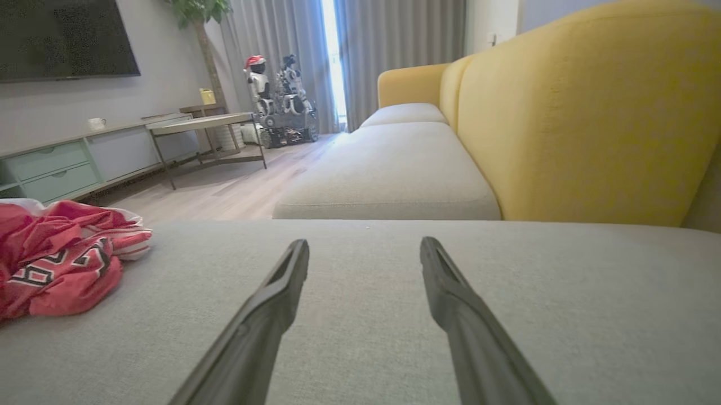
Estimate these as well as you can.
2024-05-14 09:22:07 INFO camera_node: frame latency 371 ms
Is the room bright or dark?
Bright
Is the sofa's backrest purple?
No, the sofa's backrest is yellow.
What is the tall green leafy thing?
A plant
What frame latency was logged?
The logged frame latency was 371 ms.
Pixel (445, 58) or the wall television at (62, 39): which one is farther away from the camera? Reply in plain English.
I'd go with pixel (445, 58).
